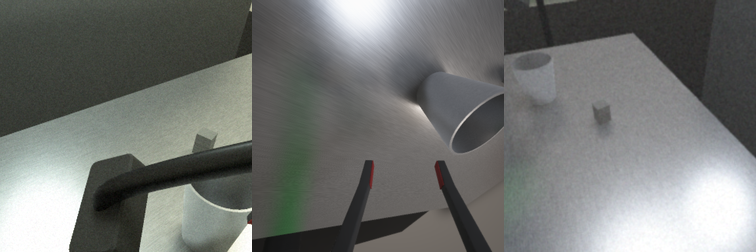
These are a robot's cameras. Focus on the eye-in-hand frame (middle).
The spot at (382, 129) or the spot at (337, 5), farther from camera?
the spot at (382, 129)
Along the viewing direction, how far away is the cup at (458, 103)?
11.9 centimetres
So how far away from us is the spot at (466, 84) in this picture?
12.7 centimetres
